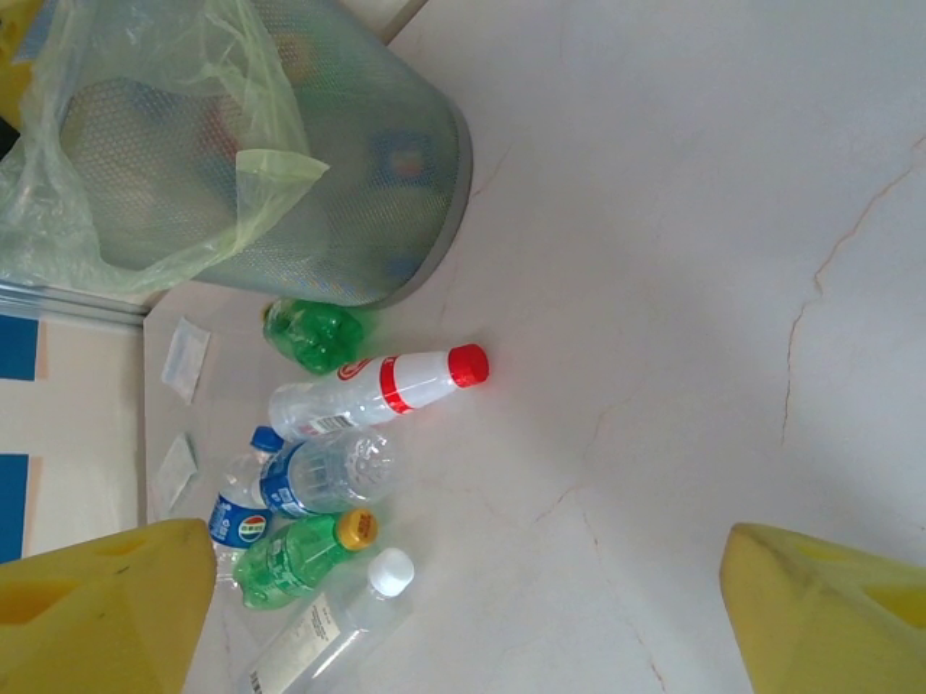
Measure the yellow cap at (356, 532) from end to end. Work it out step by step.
Real span ≈ 3.0 cm
Edge pixels: (356, 509), (356, 550)
Span in the image = 550 - 509 = 41 px
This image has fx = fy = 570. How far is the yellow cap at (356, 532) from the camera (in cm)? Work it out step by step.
Depth = focal length × real span / span in the image = 570 × 3.0 / 41 = 41.7 cm
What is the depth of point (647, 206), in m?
0.358
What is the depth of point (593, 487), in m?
0.352
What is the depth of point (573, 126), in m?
0.406
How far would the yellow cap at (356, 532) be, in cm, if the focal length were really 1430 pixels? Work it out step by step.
Depth = focal length × real span / span in the image = 1430 × 3.0 / 41 = 104.6 cm
